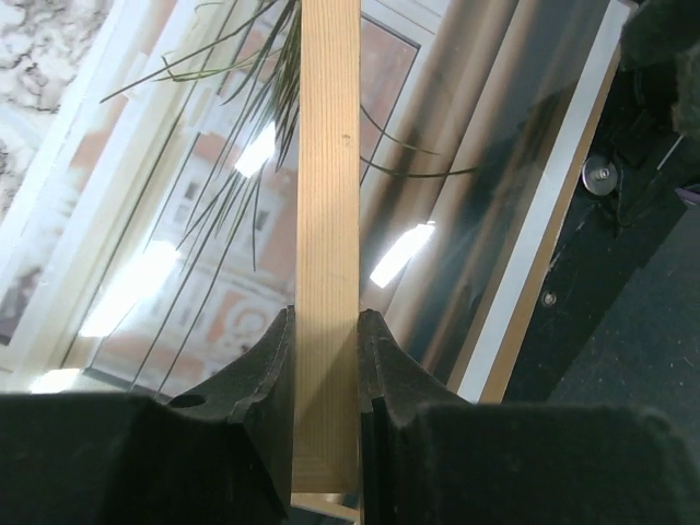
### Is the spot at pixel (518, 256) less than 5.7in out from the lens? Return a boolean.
false

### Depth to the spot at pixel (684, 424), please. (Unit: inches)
The depth is 13.1in.

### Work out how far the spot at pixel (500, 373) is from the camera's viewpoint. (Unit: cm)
Somewhere near 29.0cm.

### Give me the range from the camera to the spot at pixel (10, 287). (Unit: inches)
Looks like 8.9in.

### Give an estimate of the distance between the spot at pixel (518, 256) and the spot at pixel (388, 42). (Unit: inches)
Just about 6.5in.

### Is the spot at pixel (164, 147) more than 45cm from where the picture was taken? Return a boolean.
false

